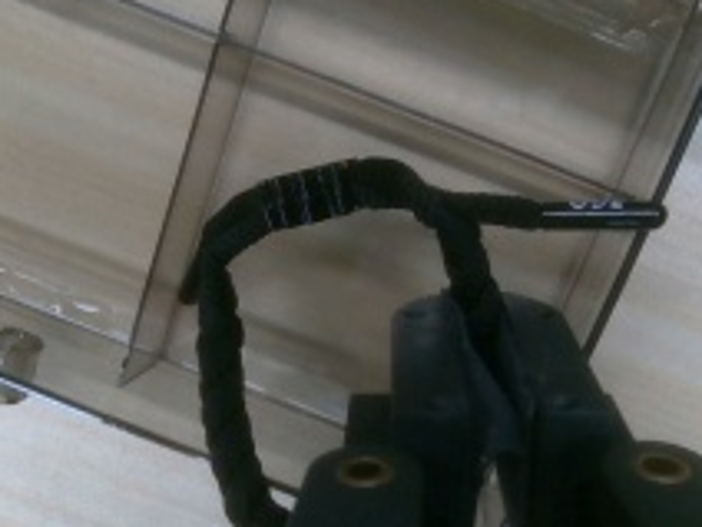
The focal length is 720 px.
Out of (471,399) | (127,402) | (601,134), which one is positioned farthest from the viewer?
(127,402)

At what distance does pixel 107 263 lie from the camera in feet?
0.49

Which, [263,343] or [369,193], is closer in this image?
[369,193]

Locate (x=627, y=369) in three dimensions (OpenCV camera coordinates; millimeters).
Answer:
(54, 21, 136)

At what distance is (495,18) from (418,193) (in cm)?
5.2

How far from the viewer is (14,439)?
15.8 centimetres

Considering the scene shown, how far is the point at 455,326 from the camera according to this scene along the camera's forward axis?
0.10 m

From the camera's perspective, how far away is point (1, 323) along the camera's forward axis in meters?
0.15

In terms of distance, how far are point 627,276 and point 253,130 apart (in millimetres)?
76

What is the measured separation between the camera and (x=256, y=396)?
14.8 centimetres

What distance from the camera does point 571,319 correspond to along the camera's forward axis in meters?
0.14

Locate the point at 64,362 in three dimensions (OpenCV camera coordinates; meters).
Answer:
(-0.059, 0.021, 0.153)

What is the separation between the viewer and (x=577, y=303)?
0.14 m

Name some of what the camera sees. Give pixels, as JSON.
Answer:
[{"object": "clear box", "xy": [41, 157]}, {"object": "black cord", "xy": [326, 197]}]

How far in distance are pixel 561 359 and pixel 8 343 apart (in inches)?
4.08

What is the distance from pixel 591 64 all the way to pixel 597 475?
8.6cm

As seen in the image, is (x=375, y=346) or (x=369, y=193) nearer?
(x=369, y=193)

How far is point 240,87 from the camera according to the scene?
14.0 centimetres
